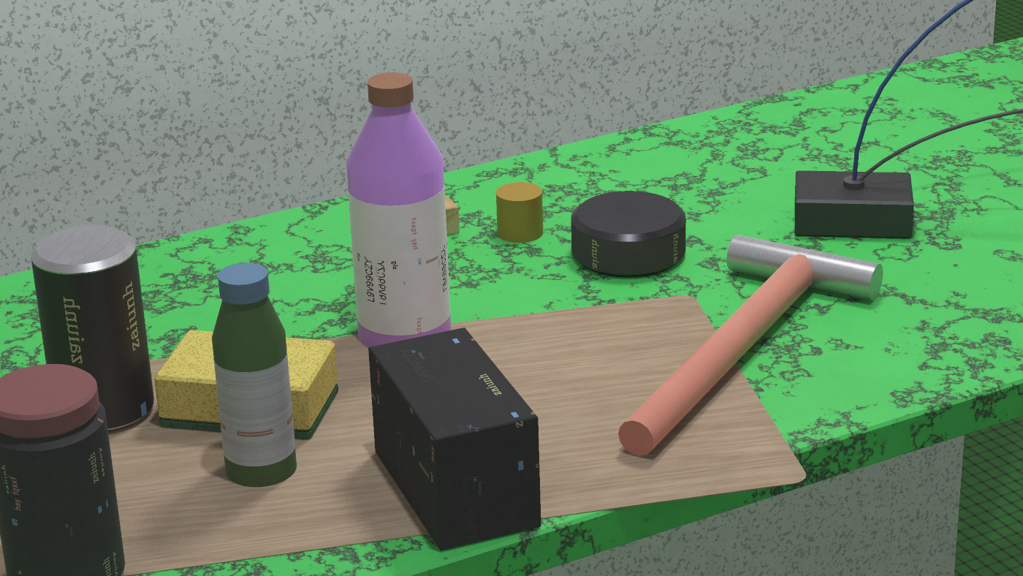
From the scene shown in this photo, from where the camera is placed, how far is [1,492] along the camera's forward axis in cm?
121.7

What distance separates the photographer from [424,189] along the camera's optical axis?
1457mm

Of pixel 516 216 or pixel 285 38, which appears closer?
pixel 516 216

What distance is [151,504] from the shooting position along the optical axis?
4.401ft

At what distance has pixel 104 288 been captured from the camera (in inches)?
54.07

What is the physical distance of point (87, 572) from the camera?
4.058ft

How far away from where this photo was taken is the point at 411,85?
56.93 inches

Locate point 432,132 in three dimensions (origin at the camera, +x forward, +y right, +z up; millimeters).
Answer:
(1974, -72, 140)

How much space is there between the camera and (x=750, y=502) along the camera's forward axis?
1.374m

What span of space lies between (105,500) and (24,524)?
4.6 cm

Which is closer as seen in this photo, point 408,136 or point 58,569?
point 58,569

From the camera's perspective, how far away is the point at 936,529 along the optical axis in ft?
8.198

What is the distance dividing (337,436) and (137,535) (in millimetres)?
158

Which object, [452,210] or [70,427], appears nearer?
[70,427]

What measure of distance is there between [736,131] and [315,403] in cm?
57.5

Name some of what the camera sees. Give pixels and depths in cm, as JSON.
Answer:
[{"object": "can", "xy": [628, 234], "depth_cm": 158.6}]

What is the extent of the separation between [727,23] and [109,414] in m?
0.881

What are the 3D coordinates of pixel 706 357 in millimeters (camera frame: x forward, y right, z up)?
(1435, 128, -46)
